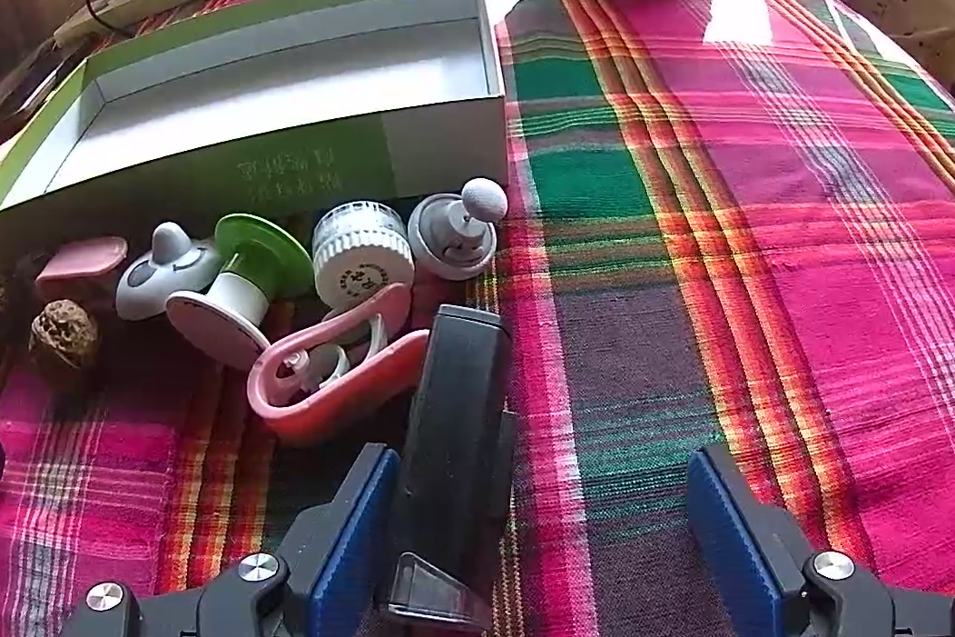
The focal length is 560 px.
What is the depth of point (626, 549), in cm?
11.3
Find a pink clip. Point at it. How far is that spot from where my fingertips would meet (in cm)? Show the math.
Where the fingertips would meet: pixel (543, 468), depth ≈ 12.9 cm
Pink clip: pixel (313, 366), depth ≈ 12.7 cm
Ahead = object depth - fingertip depth = 12.7 - 12.9 = -0.2 cm
Right of the fingertips ≈ -5.6 cm
Down from the fingertips ≈ -2.4 cm
Total distance = sqrt(ahead^2 + right^2 + down^2) = sqrt((-0.2)^2 + (-5.6)^2 + (-2.4)^2) = 6.1 cm
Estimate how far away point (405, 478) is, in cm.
9.9
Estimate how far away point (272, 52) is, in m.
0.257
